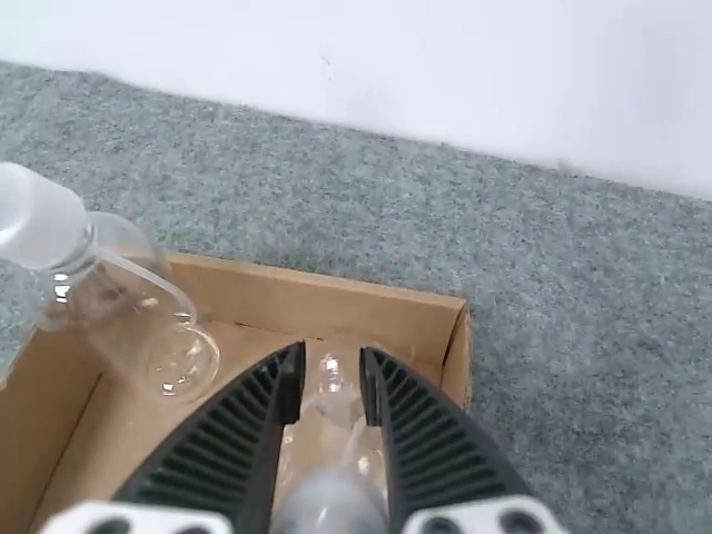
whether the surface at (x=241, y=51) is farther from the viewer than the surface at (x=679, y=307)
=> yes
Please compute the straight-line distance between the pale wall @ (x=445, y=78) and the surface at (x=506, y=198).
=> 8.8 cm
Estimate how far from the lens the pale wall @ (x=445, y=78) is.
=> 32.6 cm
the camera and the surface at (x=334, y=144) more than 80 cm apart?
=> no
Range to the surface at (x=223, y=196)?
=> 34.2 cm
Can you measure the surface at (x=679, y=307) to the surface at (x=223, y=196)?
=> 29.4 cm
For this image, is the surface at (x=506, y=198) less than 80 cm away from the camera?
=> yes
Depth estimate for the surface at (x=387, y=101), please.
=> 35.3 cm
